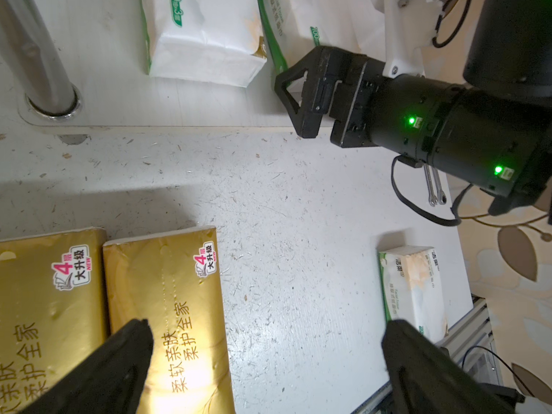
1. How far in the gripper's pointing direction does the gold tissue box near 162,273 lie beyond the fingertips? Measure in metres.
Approx. 0.077 m.
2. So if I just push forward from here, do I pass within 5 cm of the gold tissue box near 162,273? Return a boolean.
False
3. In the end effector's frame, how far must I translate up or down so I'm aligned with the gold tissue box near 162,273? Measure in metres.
Move 0.045 m down.
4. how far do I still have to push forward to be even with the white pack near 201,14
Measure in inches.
5.8 in.
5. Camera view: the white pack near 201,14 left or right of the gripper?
For the white pack near 201,14, it's left.
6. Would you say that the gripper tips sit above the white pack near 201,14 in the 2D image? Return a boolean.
False.
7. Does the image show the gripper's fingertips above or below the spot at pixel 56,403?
The gripper's fingertips appear above the spot at pixel 56,403 in the image.
